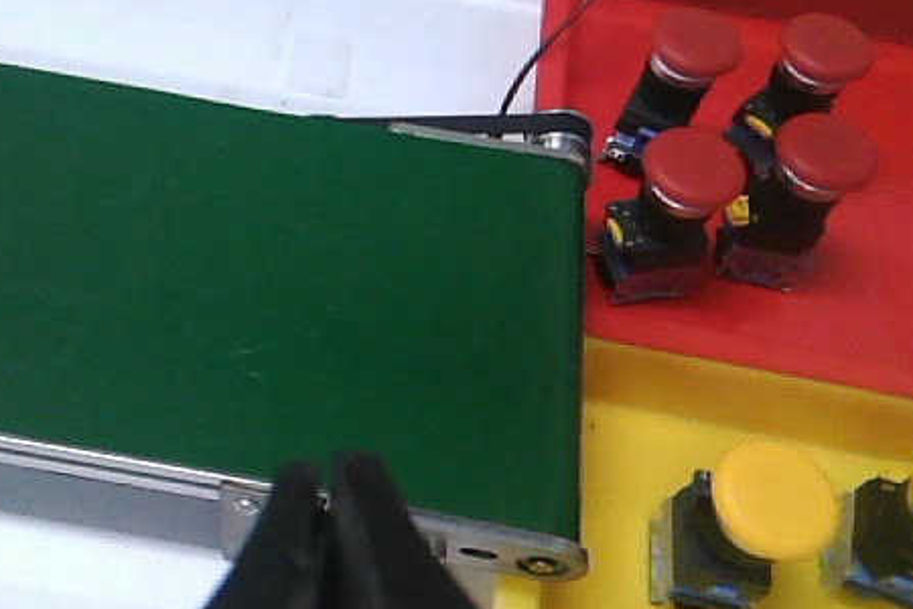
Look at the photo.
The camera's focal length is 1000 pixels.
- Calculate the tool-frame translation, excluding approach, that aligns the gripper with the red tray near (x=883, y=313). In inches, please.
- It's 9.3 inches to the right and 3.9 inches down.
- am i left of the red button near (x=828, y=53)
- Yes.
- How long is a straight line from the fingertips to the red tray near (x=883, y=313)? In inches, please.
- It's 15.6 inches.
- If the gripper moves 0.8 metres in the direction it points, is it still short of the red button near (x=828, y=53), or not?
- No.
